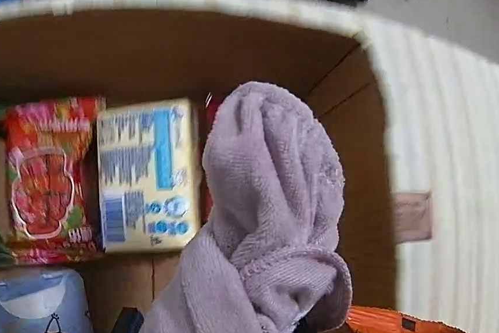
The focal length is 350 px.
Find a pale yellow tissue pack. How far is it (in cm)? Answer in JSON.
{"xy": [149, 144], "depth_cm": 21.9}
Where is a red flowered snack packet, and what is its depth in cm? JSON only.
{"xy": [49, 136], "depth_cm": 22.7}
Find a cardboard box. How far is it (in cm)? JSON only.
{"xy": [188, 47], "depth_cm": 21.0}
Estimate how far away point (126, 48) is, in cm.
20.5
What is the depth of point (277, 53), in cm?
21.7
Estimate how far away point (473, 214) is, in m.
0.328
